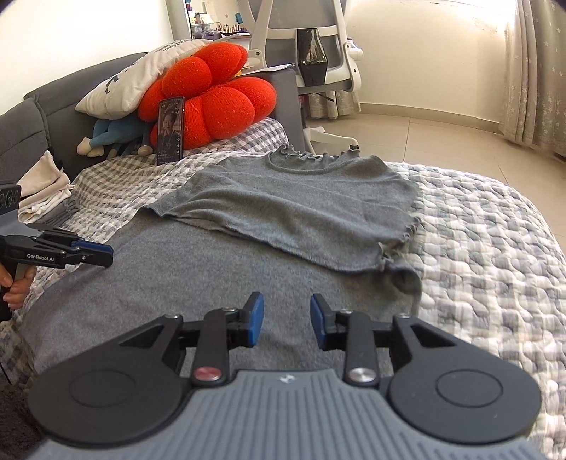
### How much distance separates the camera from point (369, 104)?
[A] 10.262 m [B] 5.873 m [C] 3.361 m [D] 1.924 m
D

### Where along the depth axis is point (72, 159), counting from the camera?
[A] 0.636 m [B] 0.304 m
A

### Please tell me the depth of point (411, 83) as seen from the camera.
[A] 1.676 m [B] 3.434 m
A

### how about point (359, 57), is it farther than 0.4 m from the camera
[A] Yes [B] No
A

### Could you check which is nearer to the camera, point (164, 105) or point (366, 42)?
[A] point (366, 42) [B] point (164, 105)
B

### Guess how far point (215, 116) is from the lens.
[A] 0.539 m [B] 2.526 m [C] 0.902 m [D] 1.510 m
A

